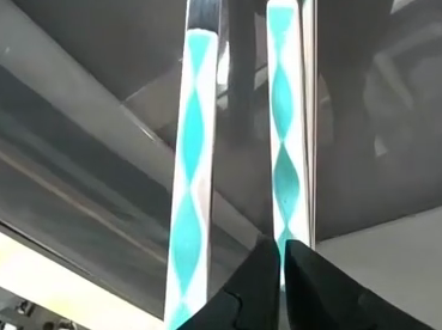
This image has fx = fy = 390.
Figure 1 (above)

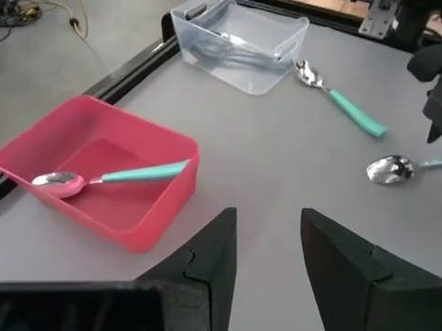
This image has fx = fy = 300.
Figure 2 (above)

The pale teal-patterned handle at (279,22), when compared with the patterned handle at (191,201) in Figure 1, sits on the right.
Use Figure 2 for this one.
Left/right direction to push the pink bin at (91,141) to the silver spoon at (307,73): right.
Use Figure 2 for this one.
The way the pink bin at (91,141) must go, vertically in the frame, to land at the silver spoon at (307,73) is up.
